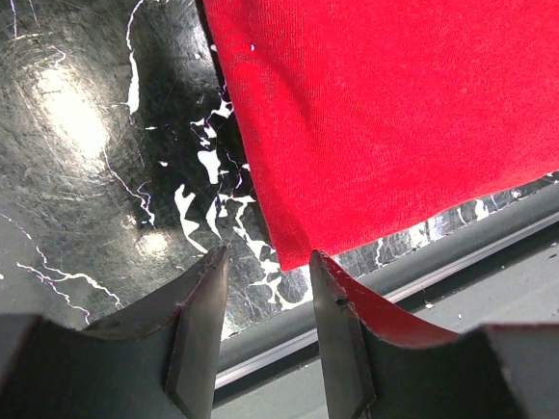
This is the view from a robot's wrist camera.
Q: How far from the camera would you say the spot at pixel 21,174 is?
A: 5.1 inches
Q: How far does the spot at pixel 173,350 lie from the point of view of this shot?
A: 2.9 inches
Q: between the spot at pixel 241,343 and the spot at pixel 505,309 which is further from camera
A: the spot at pixel 505,309
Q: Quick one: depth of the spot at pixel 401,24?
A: 5.2 inches
